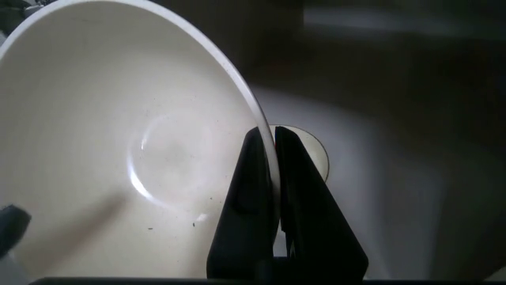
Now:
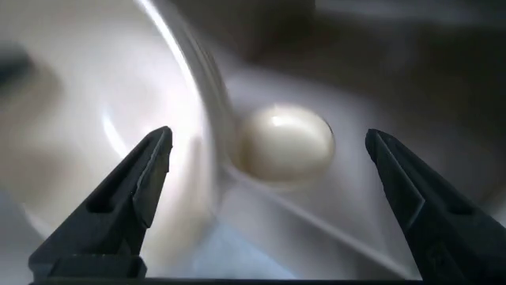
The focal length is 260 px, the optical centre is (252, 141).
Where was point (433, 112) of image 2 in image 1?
[430, 126]
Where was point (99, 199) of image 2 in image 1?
on the gripper
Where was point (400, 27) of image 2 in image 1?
[389, 39]
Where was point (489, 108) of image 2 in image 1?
[486, 121]
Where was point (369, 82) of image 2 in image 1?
[362, 97]
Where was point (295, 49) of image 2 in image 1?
[284, 64]
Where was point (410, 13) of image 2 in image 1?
[398, 25]
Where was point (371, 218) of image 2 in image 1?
[372, 246]
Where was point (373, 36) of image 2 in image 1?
[363, 49]
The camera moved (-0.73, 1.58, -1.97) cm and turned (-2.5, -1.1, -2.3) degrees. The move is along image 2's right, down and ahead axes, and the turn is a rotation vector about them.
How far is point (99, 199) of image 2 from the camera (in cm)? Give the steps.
Same point in image 1: it moves with the camera, so can't triangulate
Depth by eye ≈ 7.6 cm
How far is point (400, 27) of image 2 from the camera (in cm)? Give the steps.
Same point in image 1: (389, 39)
Lens distortion: small
With the camera's turn undone = (389, 39) rotated by (2.5, 1.1, 2.3) degrees = (402, 30)
Disparity in y = 30 - 27 = 3 px, too small to triangulate
Depth by eye ≈ 48.0 cm
